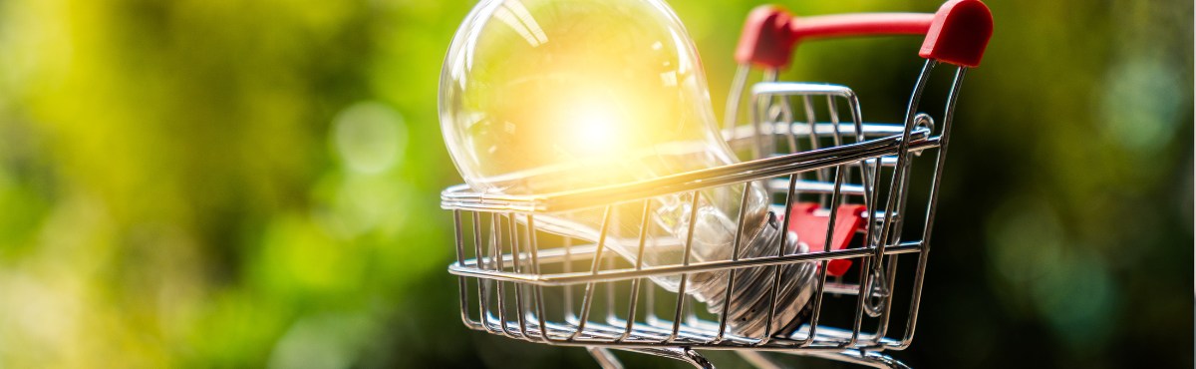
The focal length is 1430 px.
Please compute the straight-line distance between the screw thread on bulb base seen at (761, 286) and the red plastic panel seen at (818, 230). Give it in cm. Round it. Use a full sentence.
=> The distance from the screw thread on bulb base seen at (761, 286) to the red plastic panel seen at (818, 230) is 3 centimeters.
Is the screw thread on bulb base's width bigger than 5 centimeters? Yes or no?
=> No
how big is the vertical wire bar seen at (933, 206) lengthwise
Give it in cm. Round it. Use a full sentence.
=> The true length of the vertical wire bar seen at (933, 206), not its pixel size, is 6 centimeters.
